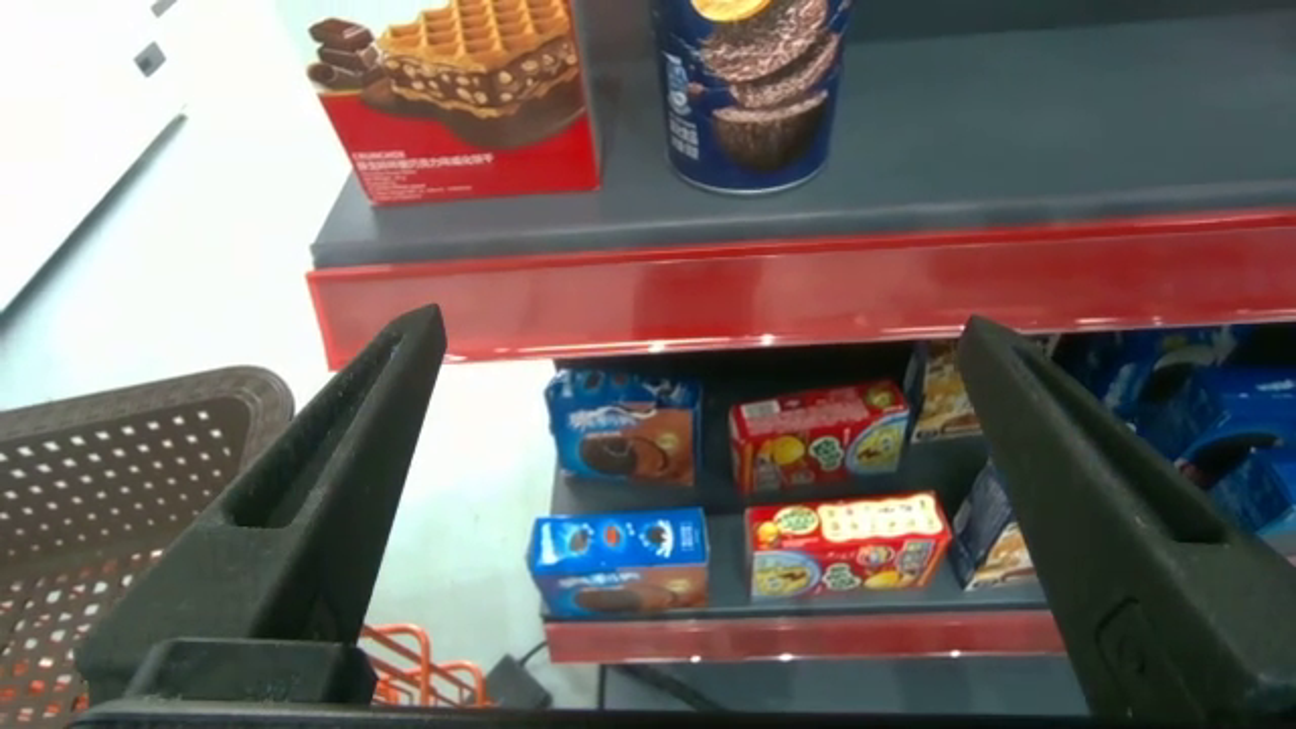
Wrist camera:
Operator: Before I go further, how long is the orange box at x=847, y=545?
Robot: Maybe 13.8cm.
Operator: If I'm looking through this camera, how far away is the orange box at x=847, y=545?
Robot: The depth is 45.8cm.
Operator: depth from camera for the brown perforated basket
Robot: 27.6cm, roughly.
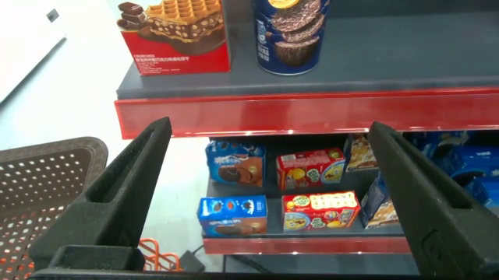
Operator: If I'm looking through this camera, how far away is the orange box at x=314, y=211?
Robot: The depth is 45.9cm.
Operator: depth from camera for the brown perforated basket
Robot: 27.0cm, roughly.
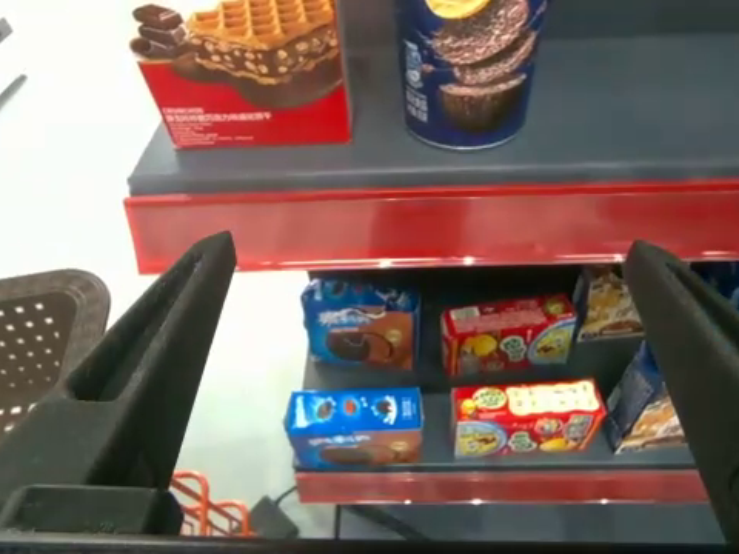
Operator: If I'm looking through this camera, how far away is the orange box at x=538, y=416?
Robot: The depth is 46.0cm.
